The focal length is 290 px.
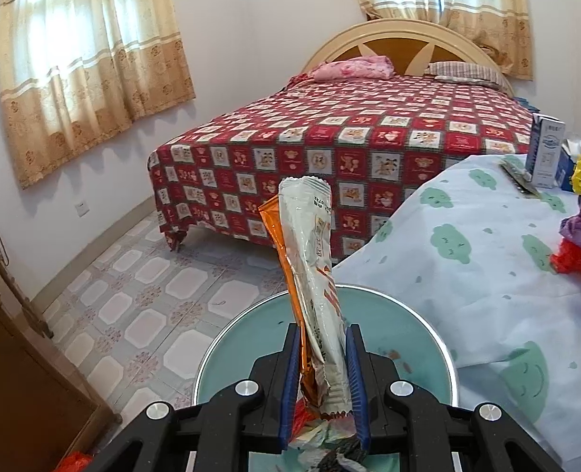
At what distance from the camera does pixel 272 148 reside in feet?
2.908

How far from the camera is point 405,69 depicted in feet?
7.045

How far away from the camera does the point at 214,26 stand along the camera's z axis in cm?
219.0

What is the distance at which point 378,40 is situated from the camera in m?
2.106

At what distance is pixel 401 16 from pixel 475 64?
0.822 meters

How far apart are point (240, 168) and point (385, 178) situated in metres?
0.507

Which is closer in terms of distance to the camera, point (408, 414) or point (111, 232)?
point (408, 414)

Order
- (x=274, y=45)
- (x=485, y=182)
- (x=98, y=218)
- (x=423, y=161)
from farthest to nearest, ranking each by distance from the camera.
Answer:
(x=274, y=45)
(x=98, y=218)
(x=423, y=161)
(x=485, y=182)

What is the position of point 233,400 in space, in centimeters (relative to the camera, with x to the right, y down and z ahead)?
(-1.6, 4.3, 6.8)

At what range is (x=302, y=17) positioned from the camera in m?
2.312

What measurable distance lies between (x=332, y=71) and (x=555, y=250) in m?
2.250

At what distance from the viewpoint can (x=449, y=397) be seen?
170 millimetres

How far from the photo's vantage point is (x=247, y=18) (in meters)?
2.476

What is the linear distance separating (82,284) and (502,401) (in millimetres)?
2019

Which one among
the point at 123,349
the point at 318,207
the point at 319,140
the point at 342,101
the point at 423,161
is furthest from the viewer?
the point at 342,101

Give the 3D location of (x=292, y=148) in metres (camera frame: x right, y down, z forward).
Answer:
(0.001, -0.263, 0.854)

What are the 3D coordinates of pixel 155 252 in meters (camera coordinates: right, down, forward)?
(-0.803, 0.084, 1.605)

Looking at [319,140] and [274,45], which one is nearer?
[319,140]

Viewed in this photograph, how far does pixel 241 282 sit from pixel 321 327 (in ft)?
3.822

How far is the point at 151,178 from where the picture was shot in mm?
1302

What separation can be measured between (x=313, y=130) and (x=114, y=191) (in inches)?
65.95

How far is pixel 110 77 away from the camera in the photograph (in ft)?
4.881
